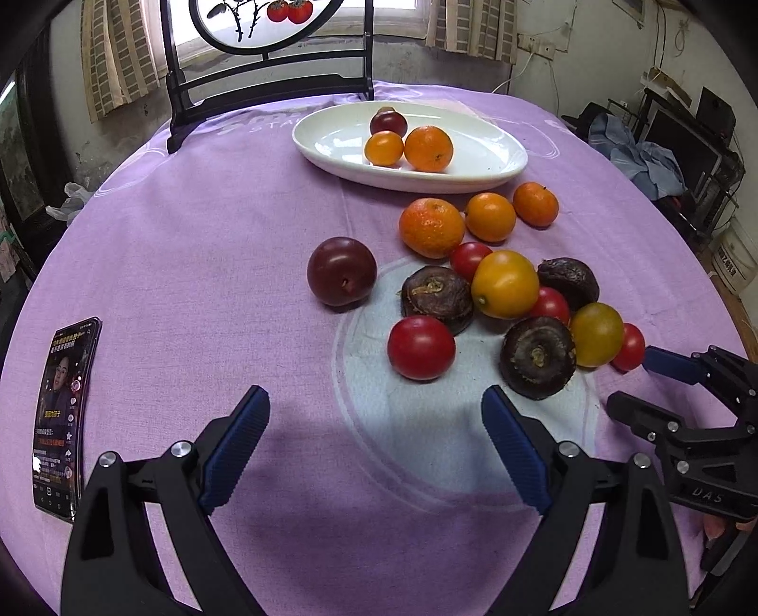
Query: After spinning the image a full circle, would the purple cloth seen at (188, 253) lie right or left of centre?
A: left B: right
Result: A
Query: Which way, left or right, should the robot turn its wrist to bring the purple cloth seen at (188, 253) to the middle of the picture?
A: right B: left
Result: B
